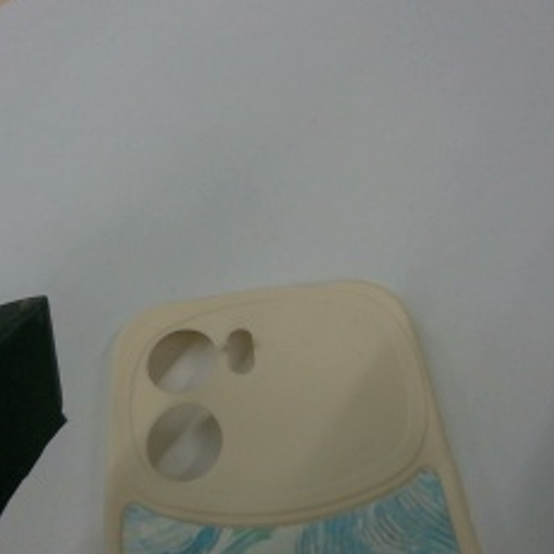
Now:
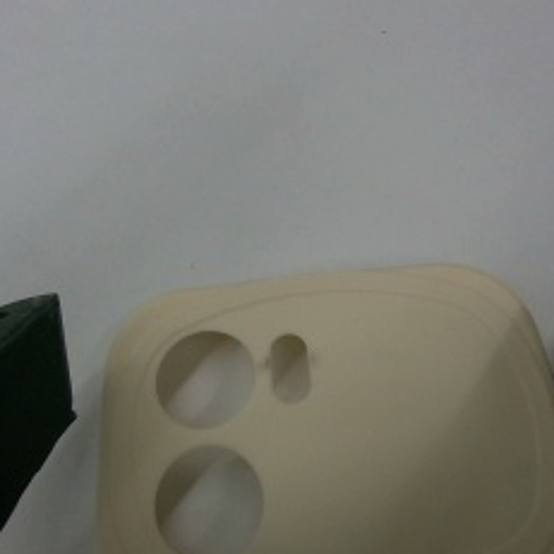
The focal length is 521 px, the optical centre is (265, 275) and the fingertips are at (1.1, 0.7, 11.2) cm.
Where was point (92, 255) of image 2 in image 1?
[101, 282]
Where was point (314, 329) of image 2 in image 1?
[259, 325]
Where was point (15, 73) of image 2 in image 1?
[38, 151]
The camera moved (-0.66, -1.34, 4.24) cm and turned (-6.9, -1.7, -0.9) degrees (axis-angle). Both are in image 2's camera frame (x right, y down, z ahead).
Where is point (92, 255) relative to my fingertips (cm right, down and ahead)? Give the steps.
Match in image 1: (101, 282)
Lens distortion: small
Without the rotation = (101, 282) rotated by (6.9, 1.7, 0.9) degrees = (117, 217)
Parallax in y = 217 - 255 = -38 px
Pixels from centre = 217 - 275 = -58 px
Depth = (focal length * move down - pixels from centre * move ahead) / parallax = (521 * (-1.34) - (-58) * 4.24) / (-38) = (-698.14 - (-245.92)) / (-38) = -452.22 / (-38) = 11.9 cm
Right of the camera = (x - centre x) * depth / focal length = (92 - 265) * 11.9 / 521 = -4.0 cm
Down from the camera = (y - centre y) * depth / focal length = (255 - 275) * 11.9 / 521 = -0.5 cm
From the fingertips = (right, down, depth) - fingertips = (-4.0, -0.5, 11.9) - (1.1, 0.7, 11.2) = (-5.1, -1.2, 0.7) cm
If I closed now, would that point be between the fingertips? no
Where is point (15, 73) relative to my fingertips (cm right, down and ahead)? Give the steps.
Match in image 1: (38, 151)
Lens distortion: small
Without the rotation = (38, 151) rotated by (6.9, 1.7, 0.9) degrees = (51, 81)
Parallax in x = 51 - 15 = 36 px
Pixels from centre = 51 - 265 = -214 px
Depth = (focal length * move right - pixels from centre * move ahead) / parallax = (521 * (-0.66) - (-214) * 4.24) / 36 = (-343.86 - (-907.36)) / 36 = 563.5 / 36 = 15.7 cm
Right of the camera = (x - centre x) * depth / focal length = (15 - 265) * 15.7 / 521 = -7.5 cm
Down from the camera = (y - centre y) * depth / focal length = (73 - 275) * 15.7 / 521 = -6.1 cm
From the fingertips = (right, down, depth) - fingertips = (-7.5, -6.1, 15.7) - (1.1, 0.7, 11.2) = (-8.6, -6.8, 4.5) cm
If I closed now, would that point be between the fingertips? no
